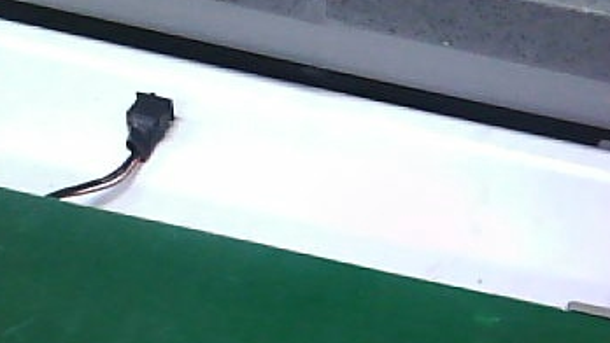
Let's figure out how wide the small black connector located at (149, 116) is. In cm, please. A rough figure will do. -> Around 2 cm, I'd say.
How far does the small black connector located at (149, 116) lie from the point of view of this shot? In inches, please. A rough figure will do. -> Close to 19 in.
